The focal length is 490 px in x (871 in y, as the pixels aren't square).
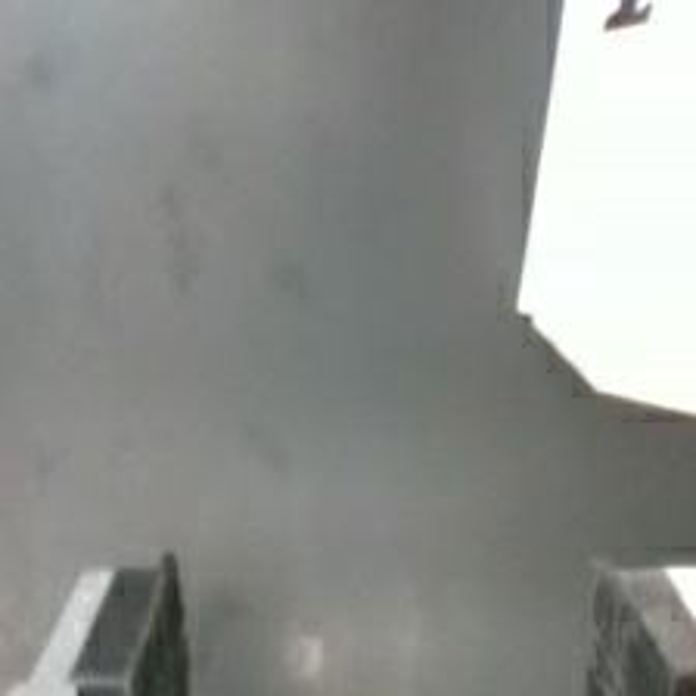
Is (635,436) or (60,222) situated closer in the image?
(60,222)

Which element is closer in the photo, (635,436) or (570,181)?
(570,181)

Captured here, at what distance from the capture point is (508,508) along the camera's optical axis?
6.17 inches

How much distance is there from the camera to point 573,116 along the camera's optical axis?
133 millimetres

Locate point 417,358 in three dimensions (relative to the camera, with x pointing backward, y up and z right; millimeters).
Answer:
(-146, -3, 19)

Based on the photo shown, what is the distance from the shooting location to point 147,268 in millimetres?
134

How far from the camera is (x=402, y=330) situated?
0.144 meters

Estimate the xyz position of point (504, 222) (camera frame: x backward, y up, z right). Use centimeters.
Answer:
(-14.2, 2.0, 4.4)

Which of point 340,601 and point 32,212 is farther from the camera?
point 340,601

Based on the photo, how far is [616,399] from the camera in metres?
0.155

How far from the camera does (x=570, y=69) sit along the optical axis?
13.5 cm

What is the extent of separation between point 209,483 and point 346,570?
0.147 feet

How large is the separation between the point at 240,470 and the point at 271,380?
18 millimetres

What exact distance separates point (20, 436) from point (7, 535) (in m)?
0.018

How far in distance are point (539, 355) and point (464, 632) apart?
0.186 feet

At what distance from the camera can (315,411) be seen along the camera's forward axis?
0.146 meters

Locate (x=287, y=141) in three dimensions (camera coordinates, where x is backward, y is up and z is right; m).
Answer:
(-0.132, 0.030, -0.018)

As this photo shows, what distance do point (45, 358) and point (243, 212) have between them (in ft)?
0.194

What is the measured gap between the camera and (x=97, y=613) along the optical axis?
0.244 feet

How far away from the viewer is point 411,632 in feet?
0.527

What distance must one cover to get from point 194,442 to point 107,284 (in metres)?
0.034
